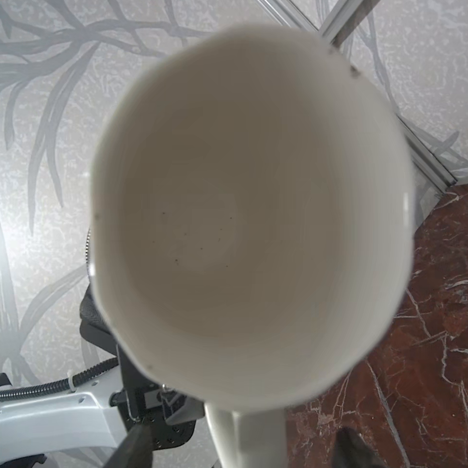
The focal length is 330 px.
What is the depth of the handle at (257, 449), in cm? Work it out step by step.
Physical size ~ 2.0 cm
Edges: (217, 451), (287, 448)
Size in pixels = sqrt((287 - 217)**2 + (451 - 448)**2) = 70 px
Depth = focal length * physical size / size in pixels = 330 * 2.0 / 70 = 9.4 cm
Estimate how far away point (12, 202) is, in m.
0.647
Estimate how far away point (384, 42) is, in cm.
56.4
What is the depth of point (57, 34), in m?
0.622
